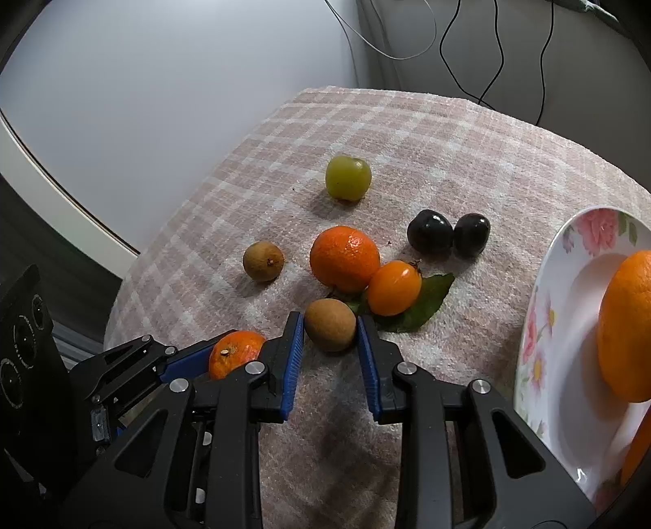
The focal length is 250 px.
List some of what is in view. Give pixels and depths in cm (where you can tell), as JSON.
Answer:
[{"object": "flowered plate", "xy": [570, 326]}, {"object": "brown fruit", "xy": [330, 324], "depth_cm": 11.0}]

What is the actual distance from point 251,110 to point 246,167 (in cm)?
13.2

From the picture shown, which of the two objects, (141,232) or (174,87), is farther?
(141,232)

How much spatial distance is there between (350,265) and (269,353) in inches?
2.26

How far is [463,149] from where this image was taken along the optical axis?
16.8 centimetres

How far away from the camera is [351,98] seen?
0.850ft

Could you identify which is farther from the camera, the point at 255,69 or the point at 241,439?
the point at 255,69

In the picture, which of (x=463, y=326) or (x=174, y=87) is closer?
(x=463, y=326)

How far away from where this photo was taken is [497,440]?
4.1 cm

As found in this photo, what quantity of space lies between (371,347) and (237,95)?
350 millimetres

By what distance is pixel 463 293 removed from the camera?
11.7 cm

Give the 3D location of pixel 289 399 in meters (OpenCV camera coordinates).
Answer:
(-0.012, 0.046, 0.071)

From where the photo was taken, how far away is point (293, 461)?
96 millimetres

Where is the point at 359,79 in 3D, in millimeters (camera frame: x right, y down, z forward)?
(68, -381, 435)

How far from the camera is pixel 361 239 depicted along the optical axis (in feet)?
0.41

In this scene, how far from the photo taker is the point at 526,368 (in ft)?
0.21

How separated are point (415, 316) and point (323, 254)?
0.185ft

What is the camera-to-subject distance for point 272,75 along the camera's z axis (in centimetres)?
30.1
